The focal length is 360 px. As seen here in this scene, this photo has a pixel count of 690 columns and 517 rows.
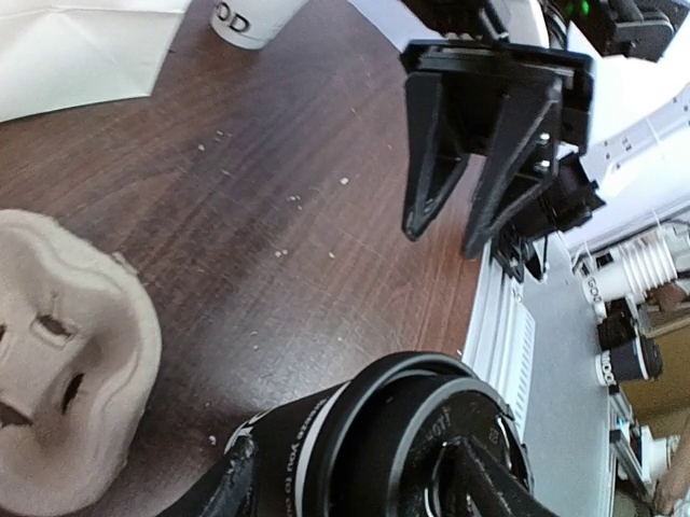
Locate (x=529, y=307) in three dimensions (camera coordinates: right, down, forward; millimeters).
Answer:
(239, 52, 454)

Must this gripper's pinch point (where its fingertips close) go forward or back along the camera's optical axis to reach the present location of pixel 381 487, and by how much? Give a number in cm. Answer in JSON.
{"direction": "back", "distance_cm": 2.1}

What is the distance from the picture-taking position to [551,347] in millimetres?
460

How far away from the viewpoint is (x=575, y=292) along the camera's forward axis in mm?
640

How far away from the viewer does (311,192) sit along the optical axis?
0.274 metres

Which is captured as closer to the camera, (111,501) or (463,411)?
(463,411)

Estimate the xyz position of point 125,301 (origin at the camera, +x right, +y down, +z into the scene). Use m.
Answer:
(-0.090, 0.012, 0.123)

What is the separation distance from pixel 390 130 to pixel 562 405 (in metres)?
0.429

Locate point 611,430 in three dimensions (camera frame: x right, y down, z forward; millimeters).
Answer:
(510, 319, 547)

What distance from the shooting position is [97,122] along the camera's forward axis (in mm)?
175

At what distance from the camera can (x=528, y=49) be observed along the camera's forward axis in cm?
13.4

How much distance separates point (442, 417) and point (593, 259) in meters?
0.774

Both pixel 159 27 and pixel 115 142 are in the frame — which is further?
pixel 115 142

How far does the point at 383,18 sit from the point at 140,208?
53.3 centimetres

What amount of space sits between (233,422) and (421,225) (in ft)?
0.458

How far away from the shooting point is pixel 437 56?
156mm

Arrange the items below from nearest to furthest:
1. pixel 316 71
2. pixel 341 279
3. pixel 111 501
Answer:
pixel 111 501, pixel 341 279, pixel 316 71

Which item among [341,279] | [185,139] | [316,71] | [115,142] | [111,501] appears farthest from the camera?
[316,71]

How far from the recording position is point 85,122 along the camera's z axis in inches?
6.68

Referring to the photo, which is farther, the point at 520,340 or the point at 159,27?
the point at 520,340

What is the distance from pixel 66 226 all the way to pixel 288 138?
183mm

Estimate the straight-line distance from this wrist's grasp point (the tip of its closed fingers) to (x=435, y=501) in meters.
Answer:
0.025

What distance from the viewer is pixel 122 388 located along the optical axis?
10.9cm

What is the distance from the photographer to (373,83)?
1.360ft

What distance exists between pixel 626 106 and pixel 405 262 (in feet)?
1.828

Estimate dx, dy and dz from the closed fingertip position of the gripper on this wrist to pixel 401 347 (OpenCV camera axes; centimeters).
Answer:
(3.5, 0.7, 18.2)

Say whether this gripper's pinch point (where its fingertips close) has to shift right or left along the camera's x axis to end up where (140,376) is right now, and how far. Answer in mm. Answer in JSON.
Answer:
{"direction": "left", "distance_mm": 81}
